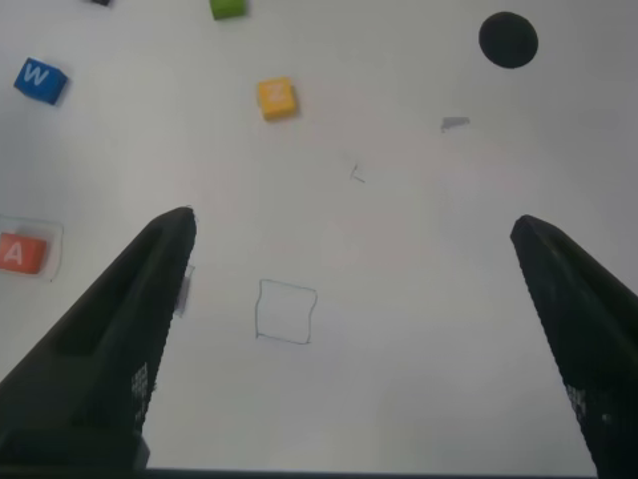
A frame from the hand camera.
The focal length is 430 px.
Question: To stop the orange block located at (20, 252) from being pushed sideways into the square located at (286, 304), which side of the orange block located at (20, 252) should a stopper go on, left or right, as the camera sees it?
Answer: right

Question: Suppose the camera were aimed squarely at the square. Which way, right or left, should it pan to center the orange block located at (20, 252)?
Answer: left

